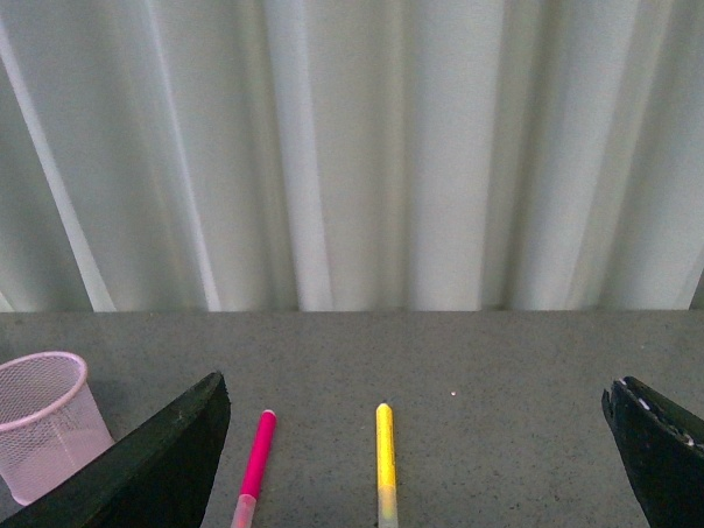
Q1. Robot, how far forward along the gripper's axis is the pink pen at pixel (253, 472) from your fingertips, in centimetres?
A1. Roughly 18.8 cm

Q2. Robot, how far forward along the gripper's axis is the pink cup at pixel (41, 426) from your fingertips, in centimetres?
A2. Roughly 16.4 cm

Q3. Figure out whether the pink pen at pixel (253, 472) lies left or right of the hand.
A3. Left

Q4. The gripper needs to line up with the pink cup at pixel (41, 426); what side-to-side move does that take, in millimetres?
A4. 253 mm left

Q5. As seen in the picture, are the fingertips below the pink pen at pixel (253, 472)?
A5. No

